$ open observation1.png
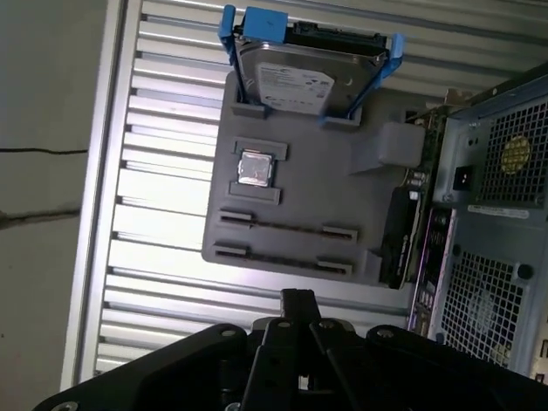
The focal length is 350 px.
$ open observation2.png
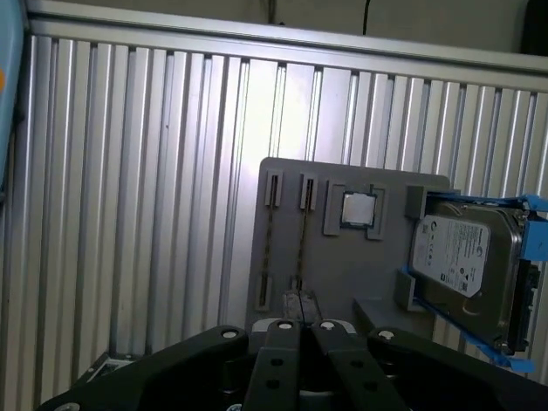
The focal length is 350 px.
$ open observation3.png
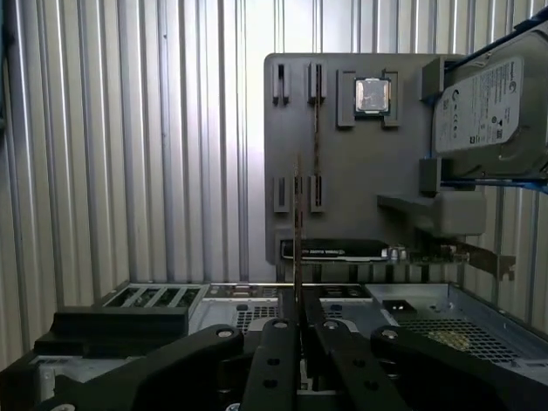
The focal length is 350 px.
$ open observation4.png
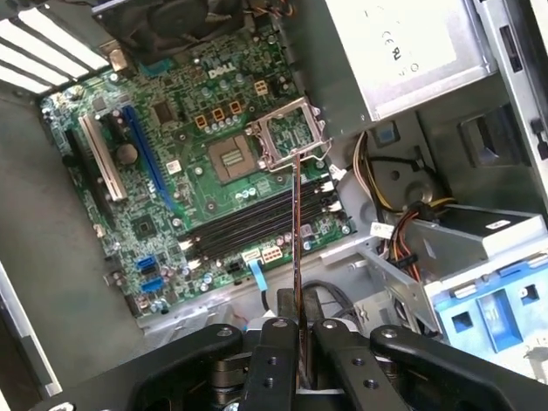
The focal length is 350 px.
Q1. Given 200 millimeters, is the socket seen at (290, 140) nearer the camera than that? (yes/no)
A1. no

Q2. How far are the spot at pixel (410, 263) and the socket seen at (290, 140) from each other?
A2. About 168 millimeters, straight-line.

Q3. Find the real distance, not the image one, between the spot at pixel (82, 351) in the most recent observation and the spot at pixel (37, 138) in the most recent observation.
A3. Close to 200 millimeters.

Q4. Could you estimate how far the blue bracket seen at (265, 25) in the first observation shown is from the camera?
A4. The depth is 213 millimeters.

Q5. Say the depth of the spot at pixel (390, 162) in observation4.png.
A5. 360 millimeters, roughly.

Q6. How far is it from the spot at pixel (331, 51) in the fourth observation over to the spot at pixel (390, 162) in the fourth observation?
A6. 165 millimeters or so.

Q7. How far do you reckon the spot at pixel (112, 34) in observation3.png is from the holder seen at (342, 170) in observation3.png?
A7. 269 millimeters

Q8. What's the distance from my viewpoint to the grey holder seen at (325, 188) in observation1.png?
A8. It's roughly 367 millimeters from the lens.

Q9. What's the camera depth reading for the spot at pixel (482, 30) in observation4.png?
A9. 203 millimeters, roughly.

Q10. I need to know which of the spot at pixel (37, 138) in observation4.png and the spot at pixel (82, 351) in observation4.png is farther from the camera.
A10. The farther one is the spot at pixel (37, 138) in observation4.png.

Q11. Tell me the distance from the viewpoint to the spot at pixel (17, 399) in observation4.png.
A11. Maybe 191 millimeters.

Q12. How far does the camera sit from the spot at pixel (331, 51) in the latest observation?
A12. It's 230 millimeters away.

